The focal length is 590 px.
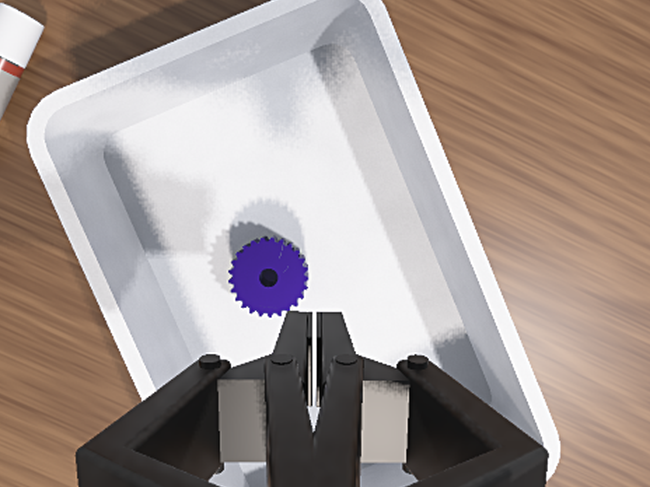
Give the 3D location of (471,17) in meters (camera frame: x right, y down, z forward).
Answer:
(0.066, -0.103, 0.266)

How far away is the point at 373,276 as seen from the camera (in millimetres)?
267

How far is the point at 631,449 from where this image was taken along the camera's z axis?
10.99 inches

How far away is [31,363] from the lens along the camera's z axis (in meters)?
0.267

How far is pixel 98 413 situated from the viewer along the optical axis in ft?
0.882

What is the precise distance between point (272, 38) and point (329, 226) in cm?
8.5

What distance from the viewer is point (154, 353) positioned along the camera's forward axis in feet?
0.725

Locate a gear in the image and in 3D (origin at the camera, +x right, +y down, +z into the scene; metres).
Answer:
(266, 291), at (-0.024, 0.020, 0.243)

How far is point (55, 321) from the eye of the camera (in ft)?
0.873

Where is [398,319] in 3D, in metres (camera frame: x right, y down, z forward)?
(0.034, 0.035, 0.269)

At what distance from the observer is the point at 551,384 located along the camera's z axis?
27.6 centimetres

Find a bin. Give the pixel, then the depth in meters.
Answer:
[297, 167], 0.264 meters

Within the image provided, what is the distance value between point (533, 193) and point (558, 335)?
68 millimetres

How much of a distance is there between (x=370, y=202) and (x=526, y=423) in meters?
0.113

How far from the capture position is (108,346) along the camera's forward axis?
26.7 centimetres

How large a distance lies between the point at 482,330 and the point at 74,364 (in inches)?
7.16
